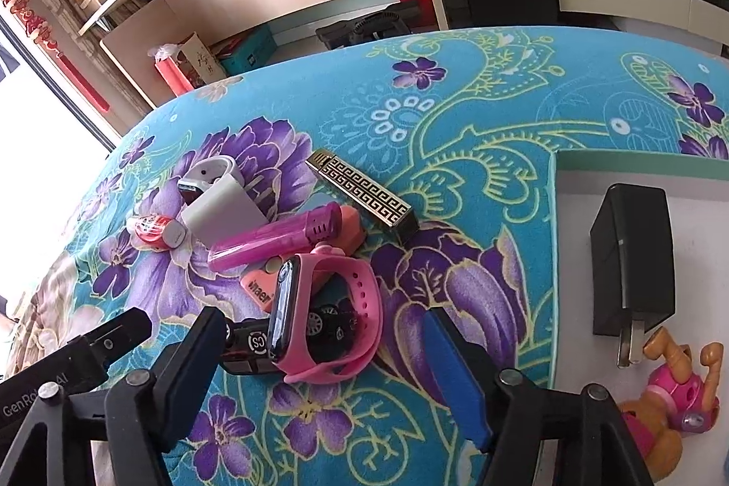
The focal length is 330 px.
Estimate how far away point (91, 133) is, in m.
1.27
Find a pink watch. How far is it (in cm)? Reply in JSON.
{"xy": [290, 306], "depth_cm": 12.0}
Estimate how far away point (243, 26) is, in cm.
132.0
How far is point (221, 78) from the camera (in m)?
1.32
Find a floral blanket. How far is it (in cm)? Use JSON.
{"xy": [457, 120], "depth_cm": 19.2}
